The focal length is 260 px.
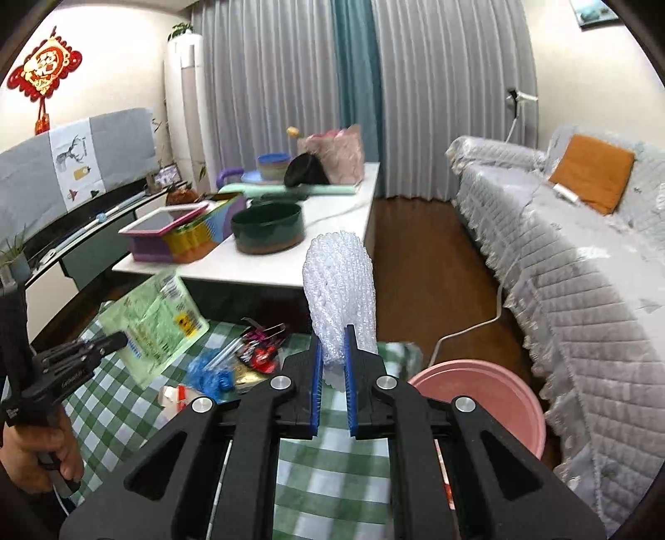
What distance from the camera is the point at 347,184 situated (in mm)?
840

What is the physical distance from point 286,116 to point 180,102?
93.6 centimetres

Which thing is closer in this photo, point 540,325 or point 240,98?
point 540,325

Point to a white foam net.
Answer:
(339,291)

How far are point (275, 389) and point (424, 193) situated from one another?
2.25m

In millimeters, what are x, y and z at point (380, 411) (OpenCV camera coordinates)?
(15, 43, 70)

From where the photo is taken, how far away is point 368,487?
19.9 cm

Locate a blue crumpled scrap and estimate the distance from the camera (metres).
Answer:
[212, 374], 0.313 metres

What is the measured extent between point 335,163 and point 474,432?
2.807 feet

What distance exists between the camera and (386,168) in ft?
6.48

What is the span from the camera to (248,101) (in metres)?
1.81

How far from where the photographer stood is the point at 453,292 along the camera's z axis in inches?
38.63

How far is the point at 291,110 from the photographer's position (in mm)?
1836

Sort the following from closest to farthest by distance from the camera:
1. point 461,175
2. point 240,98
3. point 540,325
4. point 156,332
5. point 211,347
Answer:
point 156,332
point 211,347
point 540,325
point 461,175
point 240,98

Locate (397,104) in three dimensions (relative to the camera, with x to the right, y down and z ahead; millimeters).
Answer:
(520, -1348, 1677)

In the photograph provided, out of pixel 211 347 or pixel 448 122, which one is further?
pixel 448 122

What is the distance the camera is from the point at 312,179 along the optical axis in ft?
2.40

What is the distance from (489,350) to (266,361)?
724 mm

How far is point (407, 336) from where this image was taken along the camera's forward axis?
80.9cm
